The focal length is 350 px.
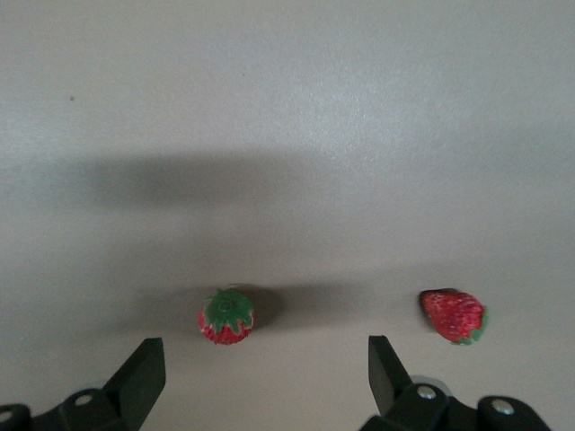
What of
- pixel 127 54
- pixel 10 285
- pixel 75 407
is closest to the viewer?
pixel 75 407

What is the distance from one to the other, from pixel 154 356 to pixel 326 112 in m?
0.149

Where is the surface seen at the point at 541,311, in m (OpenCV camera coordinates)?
(0.167, 0.063, 0.229)

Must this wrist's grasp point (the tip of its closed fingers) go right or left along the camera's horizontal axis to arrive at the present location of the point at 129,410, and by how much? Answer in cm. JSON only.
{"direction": "left", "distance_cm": 4.4}

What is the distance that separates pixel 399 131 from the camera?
0.200 metres

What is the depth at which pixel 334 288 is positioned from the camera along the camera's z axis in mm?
219

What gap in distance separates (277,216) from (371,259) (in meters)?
0.065

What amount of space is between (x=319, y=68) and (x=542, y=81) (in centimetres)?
12.9

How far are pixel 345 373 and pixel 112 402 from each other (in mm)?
161

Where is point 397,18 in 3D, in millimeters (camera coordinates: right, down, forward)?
(59, -108, 188)

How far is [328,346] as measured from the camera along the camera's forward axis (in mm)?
227

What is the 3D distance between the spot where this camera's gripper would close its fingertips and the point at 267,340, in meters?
0.064

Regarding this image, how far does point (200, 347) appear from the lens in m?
0.223

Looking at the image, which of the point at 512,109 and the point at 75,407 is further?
the point at 512,109

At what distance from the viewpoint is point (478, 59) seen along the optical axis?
19.4cm

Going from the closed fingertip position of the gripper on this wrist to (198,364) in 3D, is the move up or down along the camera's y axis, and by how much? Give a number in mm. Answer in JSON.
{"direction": "down", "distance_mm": 36}

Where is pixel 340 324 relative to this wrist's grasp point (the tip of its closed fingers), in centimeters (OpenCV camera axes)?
(4.4, 1.0, 6.1)

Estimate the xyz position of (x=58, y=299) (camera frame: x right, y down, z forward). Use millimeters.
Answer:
(-142, 51, 212)

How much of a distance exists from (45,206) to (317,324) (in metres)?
0.178

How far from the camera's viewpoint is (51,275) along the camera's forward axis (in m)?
0.209

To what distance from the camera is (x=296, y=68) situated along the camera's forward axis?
0.191m

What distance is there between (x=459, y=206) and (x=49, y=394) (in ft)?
0.946

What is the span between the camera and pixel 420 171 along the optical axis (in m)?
0.206

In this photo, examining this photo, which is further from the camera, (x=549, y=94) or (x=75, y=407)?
(x=549, y=94)

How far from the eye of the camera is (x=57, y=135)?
19.2 cm

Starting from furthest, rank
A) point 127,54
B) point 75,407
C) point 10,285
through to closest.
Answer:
point 10,285, point 127,54, point 75,407

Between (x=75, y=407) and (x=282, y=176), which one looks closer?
(x=75, y=407)
